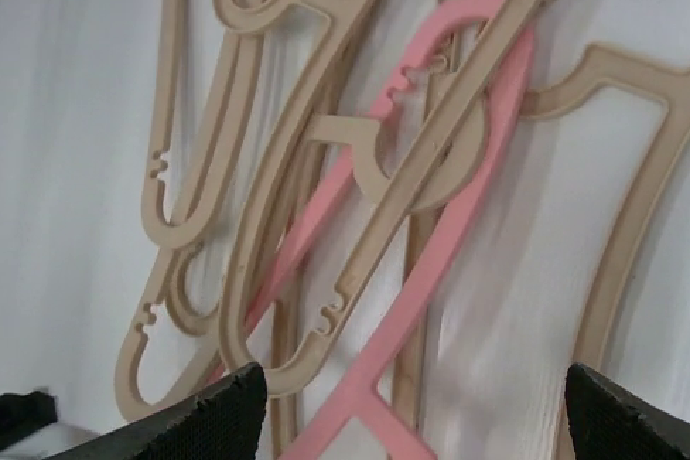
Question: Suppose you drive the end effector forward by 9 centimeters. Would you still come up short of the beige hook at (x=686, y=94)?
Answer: yes

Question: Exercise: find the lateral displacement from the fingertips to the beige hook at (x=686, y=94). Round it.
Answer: right: 13 centimeters

